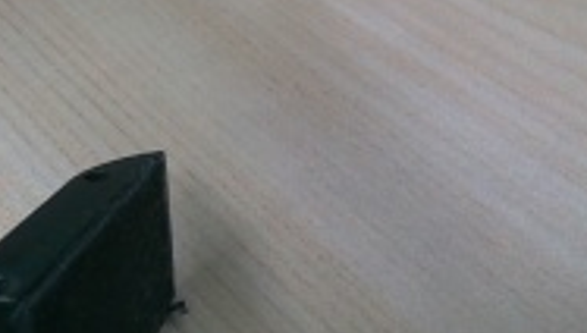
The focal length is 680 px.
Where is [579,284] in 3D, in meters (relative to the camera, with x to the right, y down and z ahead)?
(0.043, 0.018, 0.100)

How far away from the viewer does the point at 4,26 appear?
0.434 ft

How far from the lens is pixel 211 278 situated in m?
0.106

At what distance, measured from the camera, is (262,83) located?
0.121 meters

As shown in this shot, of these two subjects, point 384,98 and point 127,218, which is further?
point 384,98

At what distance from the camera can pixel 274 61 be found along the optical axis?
0.405 feet

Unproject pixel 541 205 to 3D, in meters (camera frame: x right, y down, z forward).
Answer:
(0.040, 0.006, 0.106)

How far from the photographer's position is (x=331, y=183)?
0.365 feet

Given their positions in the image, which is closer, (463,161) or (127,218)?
(127,218)

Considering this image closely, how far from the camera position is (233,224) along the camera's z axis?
0.360ft

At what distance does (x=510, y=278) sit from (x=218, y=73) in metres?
0.061

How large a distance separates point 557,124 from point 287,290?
0.053 metres

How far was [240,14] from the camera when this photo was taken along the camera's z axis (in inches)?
5.08

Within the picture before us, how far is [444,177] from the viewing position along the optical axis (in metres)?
0.110

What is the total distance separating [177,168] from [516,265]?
0.056 meters

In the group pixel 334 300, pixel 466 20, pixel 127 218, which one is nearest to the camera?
pixel 127 218

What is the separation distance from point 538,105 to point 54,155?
0.270 ft

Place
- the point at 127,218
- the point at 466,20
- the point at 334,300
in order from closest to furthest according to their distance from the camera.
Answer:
the point at 127,218, the point at 334,300, the point at 466,20

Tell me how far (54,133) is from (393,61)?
60 millimetres

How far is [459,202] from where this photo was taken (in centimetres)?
10.8

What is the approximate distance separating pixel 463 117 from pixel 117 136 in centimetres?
5.9

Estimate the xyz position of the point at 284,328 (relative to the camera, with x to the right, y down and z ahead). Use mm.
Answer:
(-1, 23, 101)
